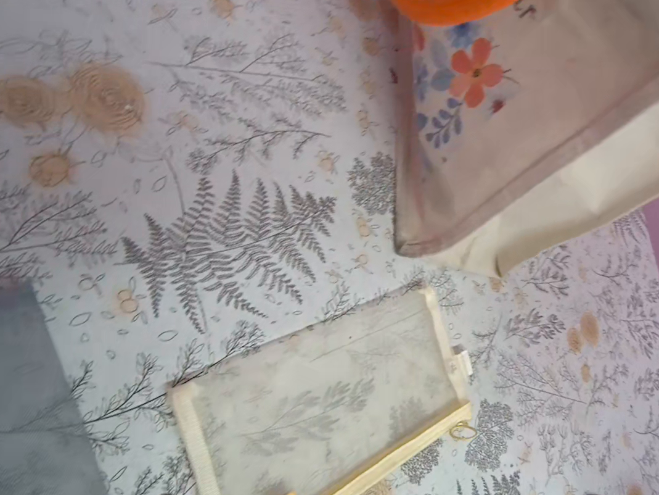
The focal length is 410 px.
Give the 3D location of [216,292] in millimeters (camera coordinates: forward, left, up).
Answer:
(289, 73, -29)

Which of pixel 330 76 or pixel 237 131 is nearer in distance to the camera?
pixel 237 131

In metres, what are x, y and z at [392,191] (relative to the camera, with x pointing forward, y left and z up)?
(0.378, -0.059, 0.047)

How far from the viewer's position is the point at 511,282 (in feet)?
1.391

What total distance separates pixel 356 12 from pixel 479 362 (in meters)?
0.336

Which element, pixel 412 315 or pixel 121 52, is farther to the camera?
pixel 412 315

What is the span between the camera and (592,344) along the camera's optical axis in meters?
0.462

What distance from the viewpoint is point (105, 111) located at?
0.289m

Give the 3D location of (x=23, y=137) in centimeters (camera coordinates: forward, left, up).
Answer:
(26.7, 17.1, 5.7)

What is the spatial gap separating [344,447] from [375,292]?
115mm

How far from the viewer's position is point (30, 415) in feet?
0.764

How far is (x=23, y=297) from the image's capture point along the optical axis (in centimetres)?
24.6

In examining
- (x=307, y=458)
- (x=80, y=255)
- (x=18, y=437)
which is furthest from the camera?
(x=307, y=458)

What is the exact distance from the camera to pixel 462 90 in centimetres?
29.3

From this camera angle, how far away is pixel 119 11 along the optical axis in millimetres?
311

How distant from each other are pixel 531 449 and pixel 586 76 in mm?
324

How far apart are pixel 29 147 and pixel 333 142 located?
200 mm

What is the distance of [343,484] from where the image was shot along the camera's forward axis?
291 millimetres

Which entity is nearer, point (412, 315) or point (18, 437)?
point (18, 437)

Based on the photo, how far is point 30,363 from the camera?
0.239 meters

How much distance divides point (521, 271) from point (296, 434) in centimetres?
29.4

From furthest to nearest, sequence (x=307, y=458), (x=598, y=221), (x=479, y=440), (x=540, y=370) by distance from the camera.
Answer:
(x=540, y=370) > (x=479, y=440) > (x=598, y=221) > (x=307, y=458)
